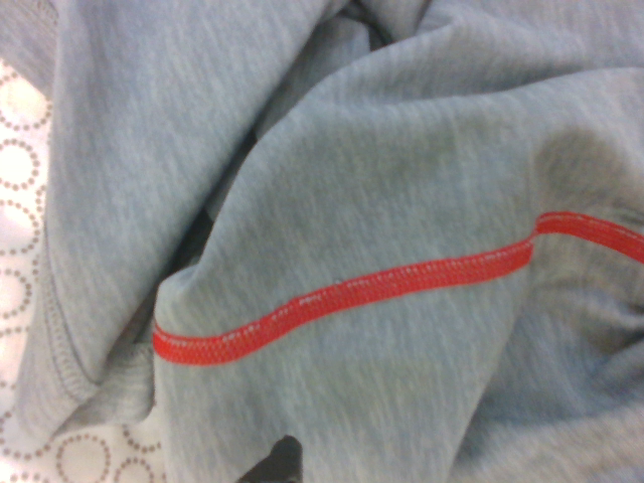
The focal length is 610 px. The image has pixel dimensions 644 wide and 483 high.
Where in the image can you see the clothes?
(353, 220)

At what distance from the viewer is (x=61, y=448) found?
19.5 centimetres
